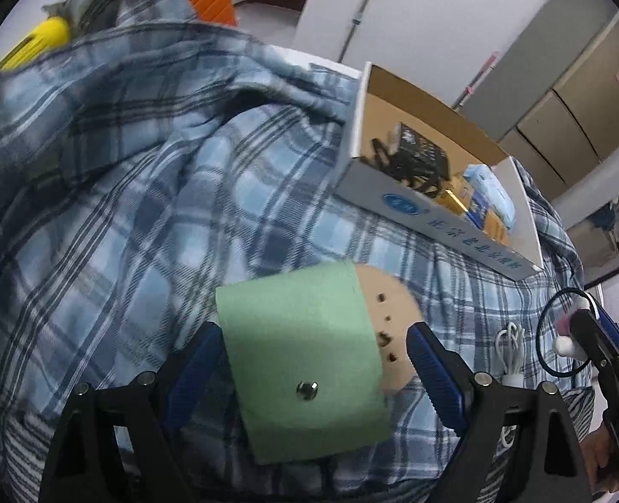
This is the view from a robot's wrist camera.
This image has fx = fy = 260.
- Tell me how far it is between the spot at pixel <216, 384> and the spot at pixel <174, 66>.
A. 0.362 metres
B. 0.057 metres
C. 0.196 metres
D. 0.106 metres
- C.
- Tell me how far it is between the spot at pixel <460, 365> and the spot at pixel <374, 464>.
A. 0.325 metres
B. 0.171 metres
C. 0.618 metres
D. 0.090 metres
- D.
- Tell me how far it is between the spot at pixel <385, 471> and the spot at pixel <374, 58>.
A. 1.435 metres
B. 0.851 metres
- A.
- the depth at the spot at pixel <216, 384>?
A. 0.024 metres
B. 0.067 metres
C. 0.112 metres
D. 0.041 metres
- C.
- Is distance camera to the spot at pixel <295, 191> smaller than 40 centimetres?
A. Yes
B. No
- A.
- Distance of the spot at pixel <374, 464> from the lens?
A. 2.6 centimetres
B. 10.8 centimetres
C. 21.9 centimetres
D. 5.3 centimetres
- B.
